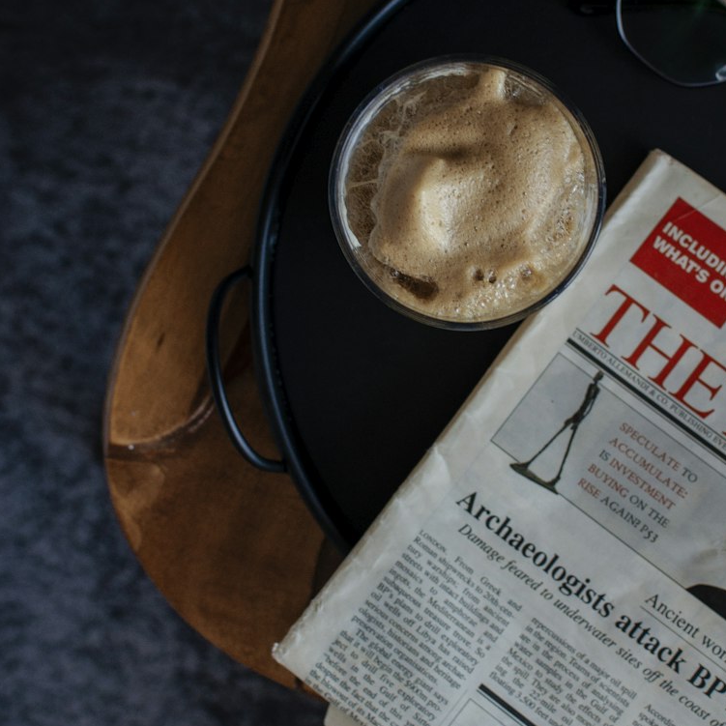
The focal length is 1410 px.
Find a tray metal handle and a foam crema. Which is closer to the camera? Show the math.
Tray metal handle: at (218, 374), depth ≈ 47.7 cm
Foam crema: at (466, 190), depth ≈ 43.2 cm
Comparison: 43.2 < 47.7
Closer: foam crema
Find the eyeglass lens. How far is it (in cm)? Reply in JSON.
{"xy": [692, 19], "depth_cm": 47.7}
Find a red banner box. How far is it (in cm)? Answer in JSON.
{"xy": [699, 262], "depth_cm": 47.4}
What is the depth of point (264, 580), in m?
0.49
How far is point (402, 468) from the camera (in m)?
0.47
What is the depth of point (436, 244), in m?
0.43
